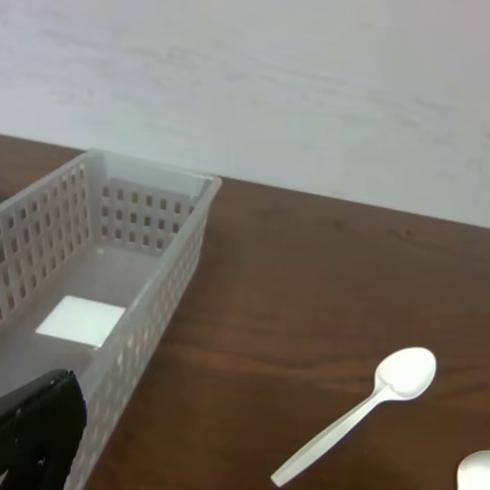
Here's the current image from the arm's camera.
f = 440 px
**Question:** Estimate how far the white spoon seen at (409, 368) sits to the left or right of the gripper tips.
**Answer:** 9.8 cm to the right

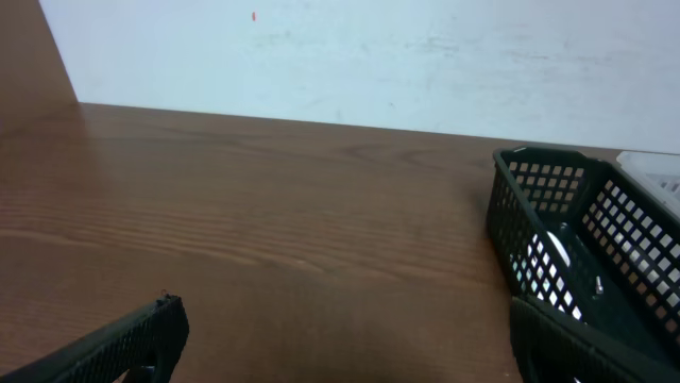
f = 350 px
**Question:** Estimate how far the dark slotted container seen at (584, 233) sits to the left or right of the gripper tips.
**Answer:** 26.8 cm to the right

